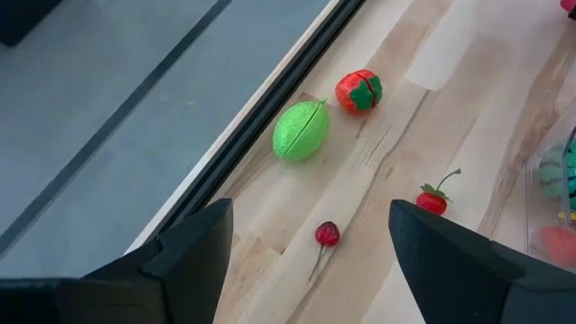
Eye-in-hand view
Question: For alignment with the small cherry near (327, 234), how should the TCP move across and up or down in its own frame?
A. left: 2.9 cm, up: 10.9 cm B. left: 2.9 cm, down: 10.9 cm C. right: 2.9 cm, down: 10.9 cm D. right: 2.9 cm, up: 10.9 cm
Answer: C

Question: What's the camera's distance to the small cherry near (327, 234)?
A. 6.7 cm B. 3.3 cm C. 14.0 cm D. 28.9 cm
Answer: D

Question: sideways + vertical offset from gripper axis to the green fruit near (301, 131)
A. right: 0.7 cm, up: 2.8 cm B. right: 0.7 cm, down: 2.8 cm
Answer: B

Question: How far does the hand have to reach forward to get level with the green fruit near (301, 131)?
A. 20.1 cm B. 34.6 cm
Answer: A

